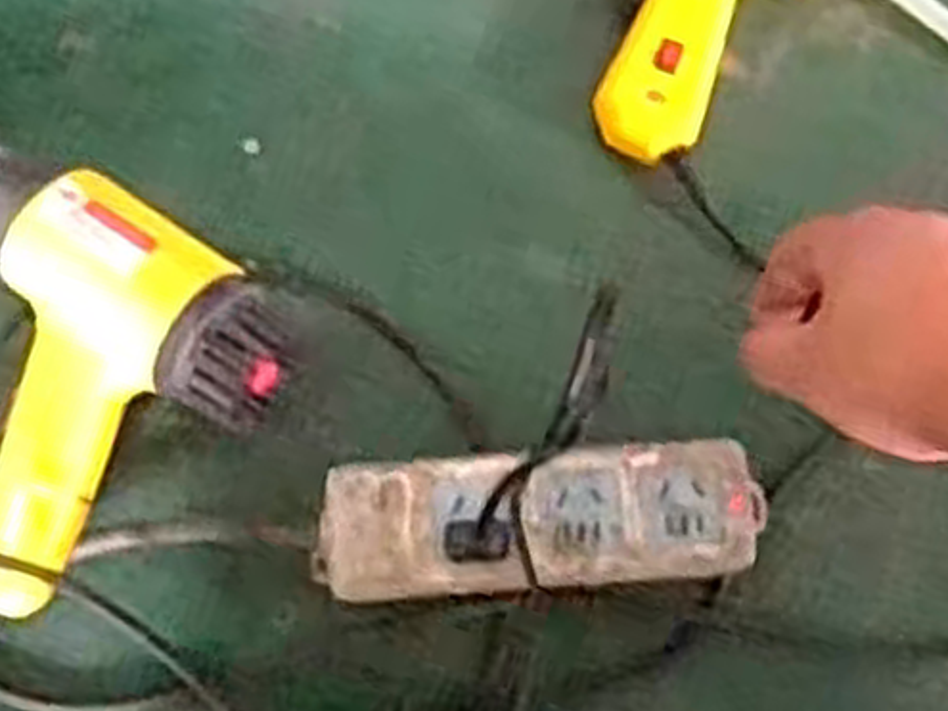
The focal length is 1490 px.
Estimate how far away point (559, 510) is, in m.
0.605
